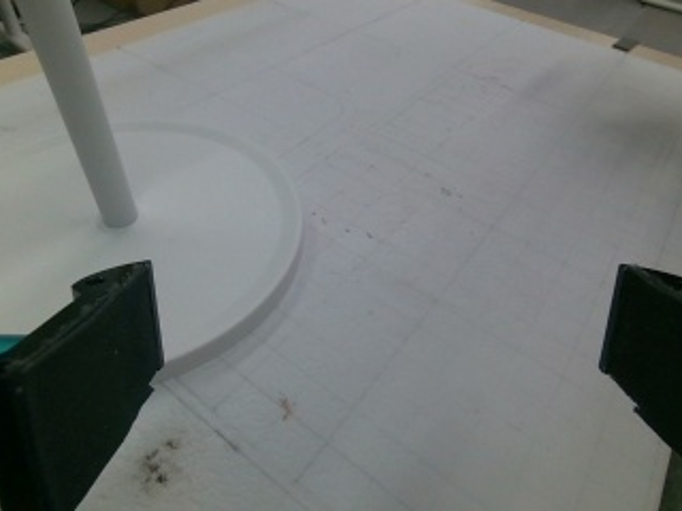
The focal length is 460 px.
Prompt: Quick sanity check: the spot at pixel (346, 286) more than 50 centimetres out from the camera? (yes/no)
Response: No.

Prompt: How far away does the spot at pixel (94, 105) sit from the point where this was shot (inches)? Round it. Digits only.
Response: 8

